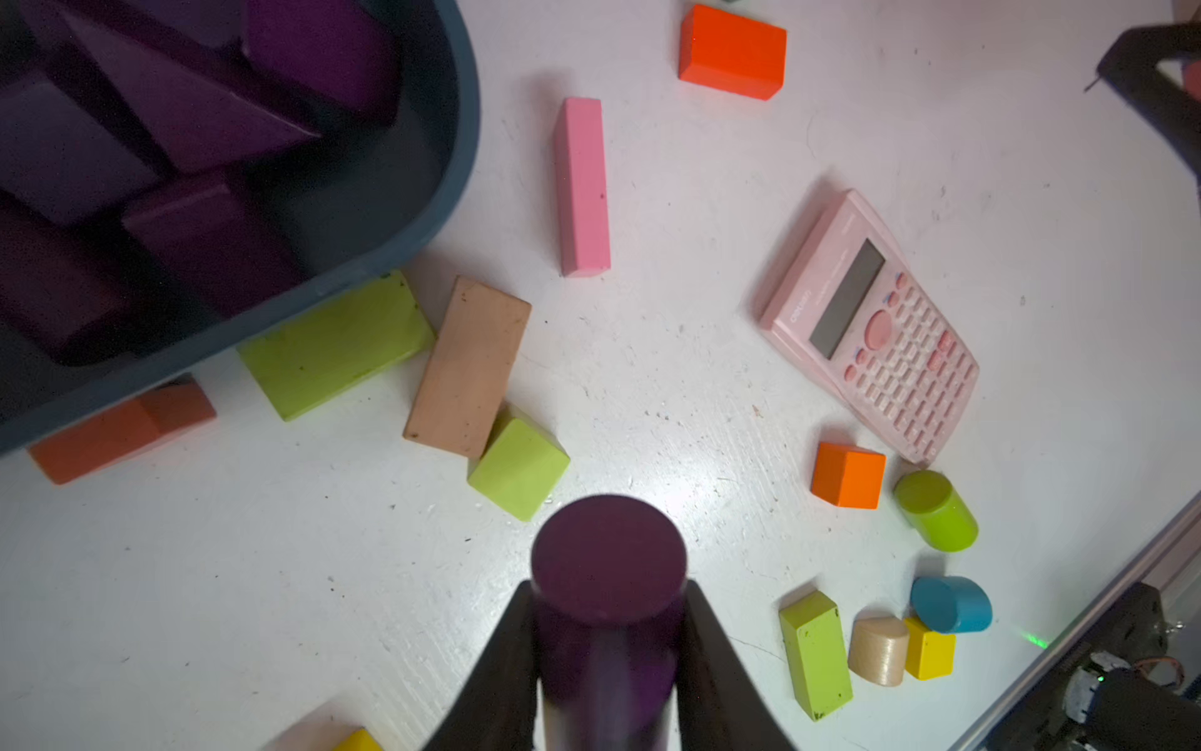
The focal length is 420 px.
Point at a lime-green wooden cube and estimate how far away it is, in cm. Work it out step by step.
Location: (520, 465)
Edge pixels: (491, 500), (541, 426)
Span in pixels = √((541 − 491)² + (500 − 426)²) = 89 px
Real span ≈ 3.2 cm
Distance from the camera = focal length × real span / span in pixels = 420 × 3.2 / 89 = 15.1 cm
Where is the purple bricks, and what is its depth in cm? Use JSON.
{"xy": [174, 109], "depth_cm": 11.8}
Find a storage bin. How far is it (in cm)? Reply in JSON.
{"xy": [454, 163], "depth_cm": 11.2}
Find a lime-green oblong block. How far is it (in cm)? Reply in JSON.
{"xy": [334, 345], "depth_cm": 15.2}
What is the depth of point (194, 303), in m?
0.148
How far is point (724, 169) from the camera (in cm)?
20.5
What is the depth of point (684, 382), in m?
0.210
